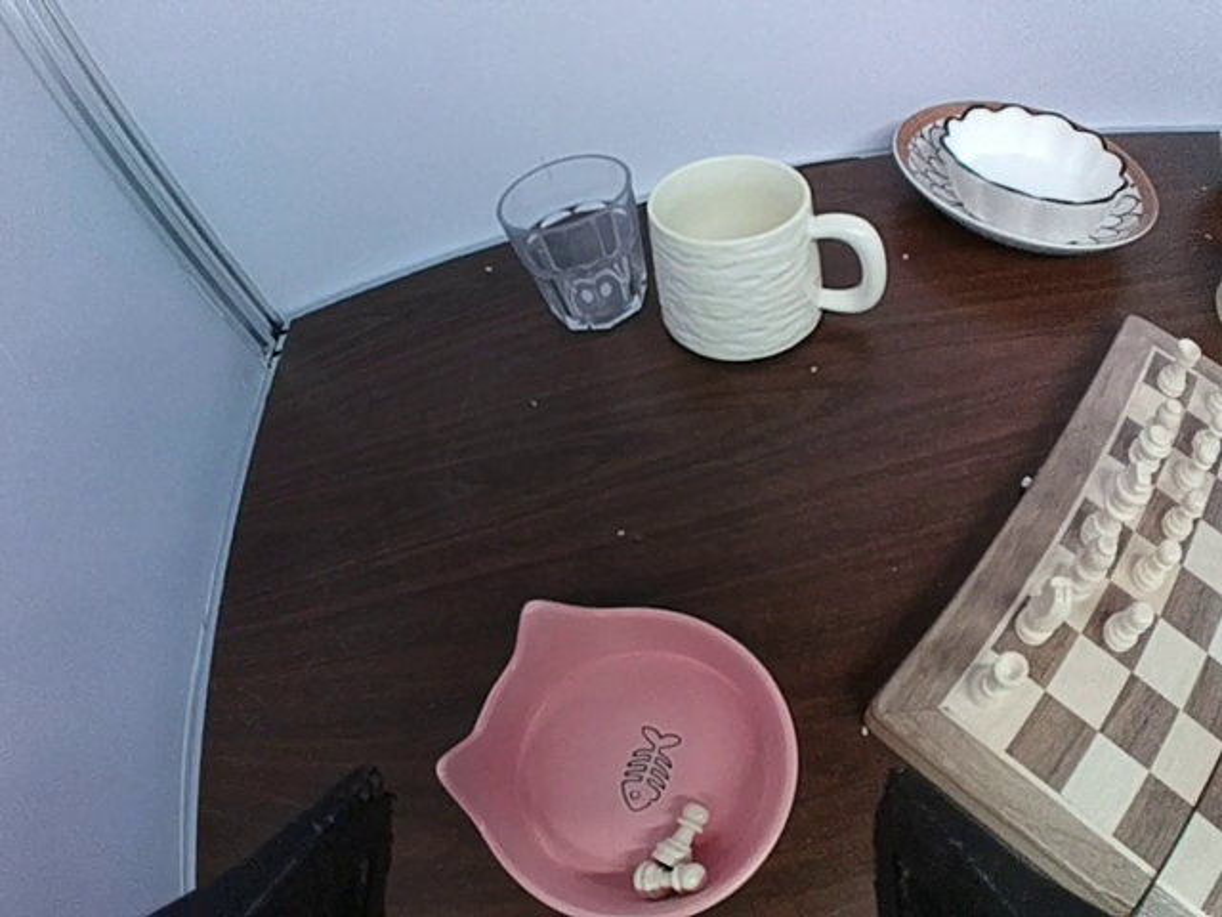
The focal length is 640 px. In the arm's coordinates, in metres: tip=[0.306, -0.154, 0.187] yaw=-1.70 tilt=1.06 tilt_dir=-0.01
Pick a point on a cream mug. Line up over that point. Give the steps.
Cream mug: pixel (728, 272)
Where the gripper would land: (720, 847)
Error right in the picture ≈ 0.027 m
Error up in the picture ≈ 0.258 m
Picture right, in the arm's axes = (cos(yaw), sin(yaw)) = (cos(-1.70), sin(-1.70)) = (-0.129, -0.992)
Picture up, in the arm's axes = (-sin(yaw), cos(yaw)) = (0.992, -0.129)
Move = error right × picture right + error up × picture up = 0.027 × (-0.129, -0.992) + 0.258 × (0.992, -0.129) = (0.252, -0.060) m
Goal = tip + move = (0.306, -0.154) + (0.252, -0.060) = (0.558, -0.214) m
Distance to move = √(0.252² + (-0.060)²) = 0.259 m
Lined up already (within 0.02 m)? 0.259 ≥ 0.02, so no
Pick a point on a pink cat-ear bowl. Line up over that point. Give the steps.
Pink cat-ear bowl: pixel (625, 715)
Where the gripper would land: (720, 847)
Error right in the picture ≈ -0.040 m
Error up in the picture ≈ 0.058 m
Picture right, in the arm's axes = (cos(yaw), sin(yaw)) = (cos(-1.70), sin(-1.70)) = (-0.129, -0.992)
Picture up, in the arm's axes = (-sin(yaw), cos(yaw)) = (0.992, -0.129)
Move = error right × picture right + error up × picture up = -0.040 × (-0.129, -0.992) + 0.058 × (0.992, -0.129) = (0.063, 0.032) m
Goal = tip + move = (0.306, -0.154) + (0.063, 0.032) = (0.369, -0.122) m
Distance to move = √(0.063² + 0.032²) = 0.071 m
Lined up already (within 0.02 m)? 0.071 ≥ 0.02, so no
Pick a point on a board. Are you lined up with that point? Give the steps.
Board: pixel (1089, 768)
Where the gripper would land: (720, 847)
Error right in the picture ≈ 0.148 m
Error up in the picture ≈ 0.007 m
Picture right, in the arm's axes = (cos(yaw), sin(yaw)) = (cos(-1.70), sin(-1.70)) = (-0.129, -0.992)
Picture up, in the arm's axes = (-sin(yaw), cos(yaw)) = (0.992, -0.129)
Move = error right × picture right + error up × picture up = 0.148 × (-0.129, -0.992) + 0.007 × (0.992, -0.129) = (-0.012, -0.148) m
Goal = tip + move = (0.306, -0.154) + (-0.012, -0.148) = (0.294, -0.302) m
Distance to move = √((-0.012)² + (-0.148)²) = 0.148 m
Lined up (within 0.02 m)? 0.148 ≥ 0.02, so no
